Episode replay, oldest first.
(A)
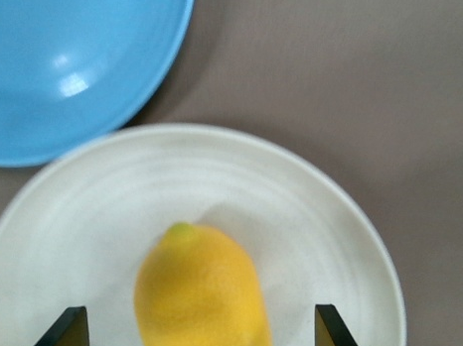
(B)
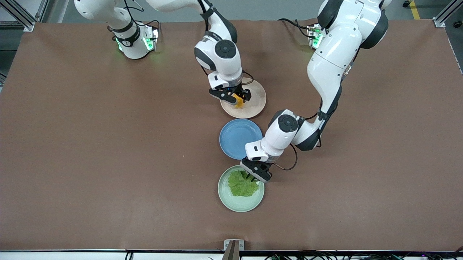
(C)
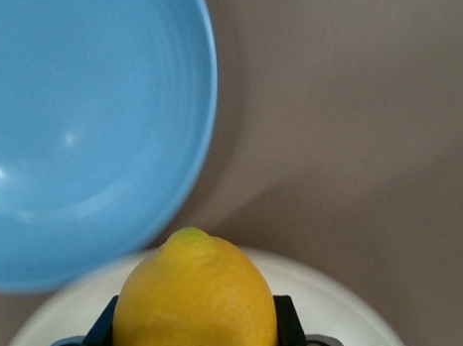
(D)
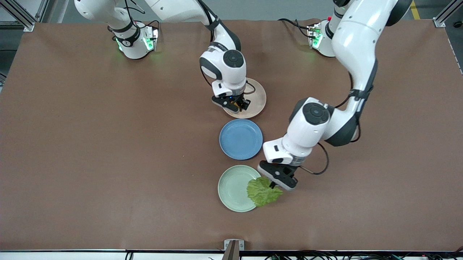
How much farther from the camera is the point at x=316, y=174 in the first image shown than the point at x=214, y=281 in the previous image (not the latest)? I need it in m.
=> 0.057
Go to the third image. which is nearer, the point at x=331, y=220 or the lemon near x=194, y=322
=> lemon near x=194, y=322
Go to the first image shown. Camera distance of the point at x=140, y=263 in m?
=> 0.206
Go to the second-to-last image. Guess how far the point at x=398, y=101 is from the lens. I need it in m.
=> 0.194
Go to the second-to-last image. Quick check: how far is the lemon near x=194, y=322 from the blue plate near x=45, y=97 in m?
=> 0.137
